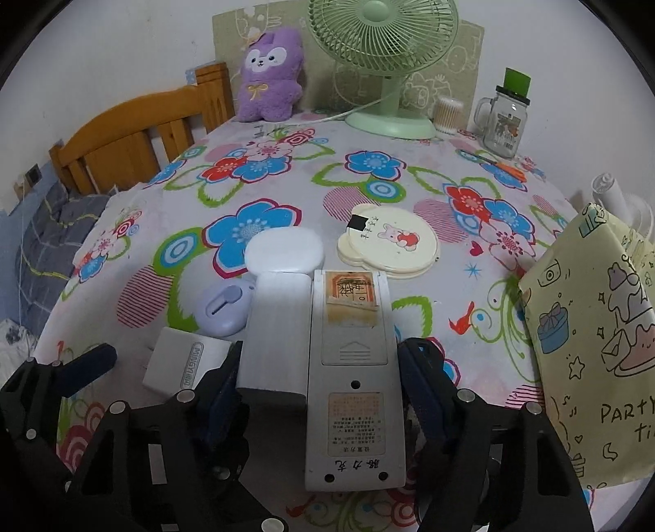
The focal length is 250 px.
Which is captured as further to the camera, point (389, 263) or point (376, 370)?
point (389, 263)

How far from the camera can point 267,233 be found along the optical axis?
6.94 inches

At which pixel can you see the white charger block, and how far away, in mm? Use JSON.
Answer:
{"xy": [276, 332], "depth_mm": 103}

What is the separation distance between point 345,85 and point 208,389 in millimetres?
586

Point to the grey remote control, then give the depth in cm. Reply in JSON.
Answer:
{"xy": [352, 368], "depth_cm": 10.5}

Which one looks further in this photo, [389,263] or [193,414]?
[389,263]

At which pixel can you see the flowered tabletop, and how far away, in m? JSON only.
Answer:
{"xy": [287, 172], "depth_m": 0.267}

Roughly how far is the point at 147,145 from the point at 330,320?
0.800 m

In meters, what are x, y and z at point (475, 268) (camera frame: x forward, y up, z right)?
(0.177, 0.009, 0.121)

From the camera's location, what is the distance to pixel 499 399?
11.3 centimetres

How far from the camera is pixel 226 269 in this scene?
0.579ft

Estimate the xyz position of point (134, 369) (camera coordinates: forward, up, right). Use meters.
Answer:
(0.124, -0.059, -0.127)

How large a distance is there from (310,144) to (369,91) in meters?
0.271

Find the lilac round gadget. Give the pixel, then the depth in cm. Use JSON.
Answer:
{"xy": [223, 307], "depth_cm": 14.8}

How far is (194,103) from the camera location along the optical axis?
432mm

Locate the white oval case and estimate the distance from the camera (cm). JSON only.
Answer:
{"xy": [285, 250], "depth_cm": 16.6}

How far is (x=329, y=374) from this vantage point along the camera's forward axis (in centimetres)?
10.2

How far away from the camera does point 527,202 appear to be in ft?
0.833

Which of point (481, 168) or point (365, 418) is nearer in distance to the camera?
point (365, 418)

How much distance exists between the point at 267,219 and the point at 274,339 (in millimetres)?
140

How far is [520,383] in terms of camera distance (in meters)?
0.117

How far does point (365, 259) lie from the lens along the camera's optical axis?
173 mm
